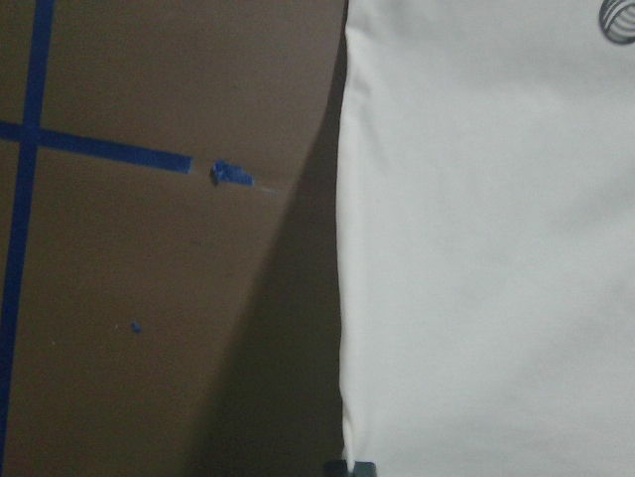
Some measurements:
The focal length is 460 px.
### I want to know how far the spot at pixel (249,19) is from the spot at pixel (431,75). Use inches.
roughly 4.2 inches

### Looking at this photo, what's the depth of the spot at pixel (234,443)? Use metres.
roughly 0.292 metres

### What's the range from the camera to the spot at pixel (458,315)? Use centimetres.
roughly 28.3 centimetres

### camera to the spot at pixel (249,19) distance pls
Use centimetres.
roughly 25.8 centimetres

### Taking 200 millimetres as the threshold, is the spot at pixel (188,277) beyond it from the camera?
yes

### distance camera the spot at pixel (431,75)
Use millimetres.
roughly 259 millimetres

